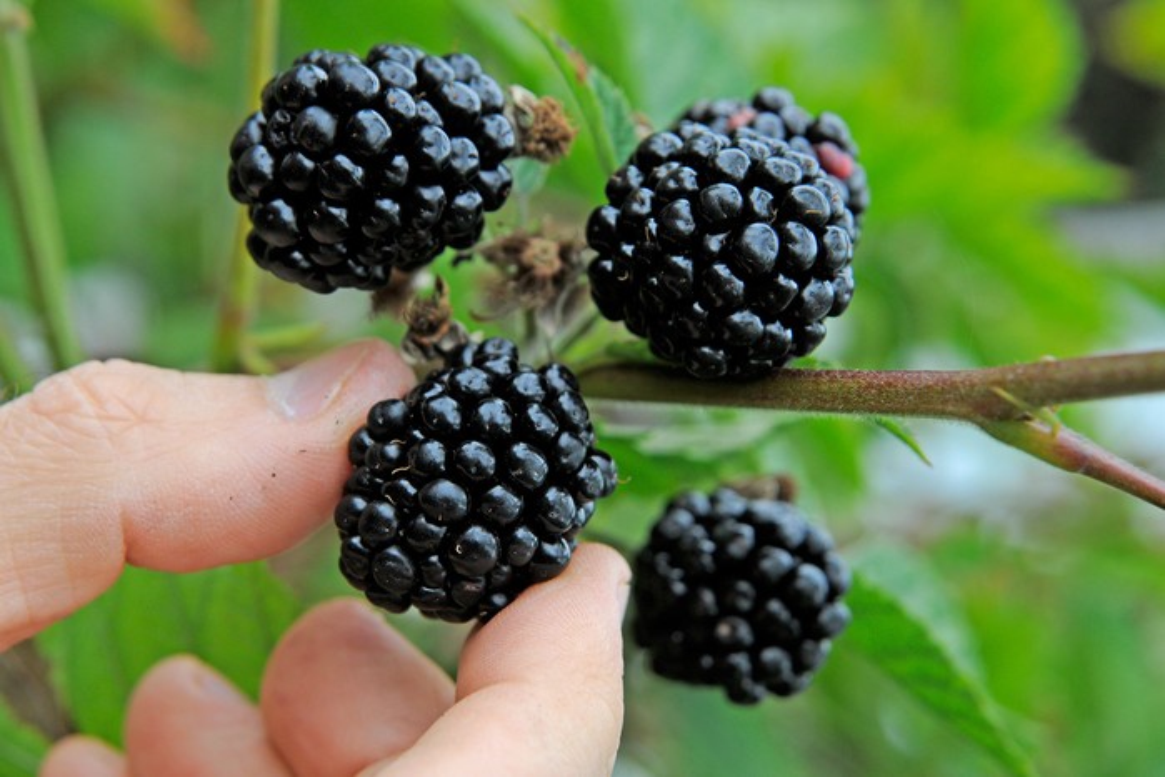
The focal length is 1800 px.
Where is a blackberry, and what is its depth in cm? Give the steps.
Position in the image: (469, 486)
Edge pixels: (365, 592), (572, 375)
Apparent size = sqrt((572 - 365)^2 + (592 - 375)^2) = 300 px
Actual size: about 2.6 cm
Distance = focal length * actual size / apparent size = 1800 * 2.6 / 300 = 15.6 cm
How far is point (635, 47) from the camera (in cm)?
23.0
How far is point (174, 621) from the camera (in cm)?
20.8
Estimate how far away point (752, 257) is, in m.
0.15
